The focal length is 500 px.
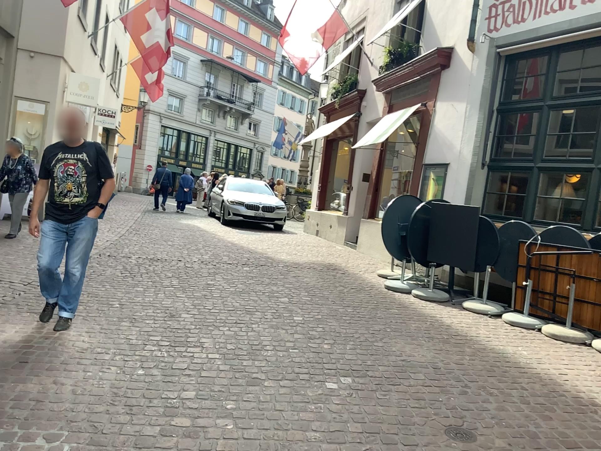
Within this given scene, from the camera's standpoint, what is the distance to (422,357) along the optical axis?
3.95 m

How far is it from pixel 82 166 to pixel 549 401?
3.70 m

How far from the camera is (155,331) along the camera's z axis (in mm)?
4043

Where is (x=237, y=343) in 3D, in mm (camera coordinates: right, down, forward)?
(-460, 919, 3930)

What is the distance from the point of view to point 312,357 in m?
3.75

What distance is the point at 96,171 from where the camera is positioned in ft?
12.8

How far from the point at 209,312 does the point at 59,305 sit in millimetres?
1300

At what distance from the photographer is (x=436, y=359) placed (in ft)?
12.9

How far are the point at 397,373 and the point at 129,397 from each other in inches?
71.2

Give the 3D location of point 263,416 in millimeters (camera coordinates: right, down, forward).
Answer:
(-182, 1050, 2771)

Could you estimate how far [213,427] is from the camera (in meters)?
2.61

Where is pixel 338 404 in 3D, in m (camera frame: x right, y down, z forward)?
(0.25, 1.07, 3.00)

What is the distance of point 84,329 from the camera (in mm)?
3941

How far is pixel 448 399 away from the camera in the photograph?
319 centimetres

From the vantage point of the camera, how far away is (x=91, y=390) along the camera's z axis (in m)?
2.91

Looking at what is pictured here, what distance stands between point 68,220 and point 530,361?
12.6 feet
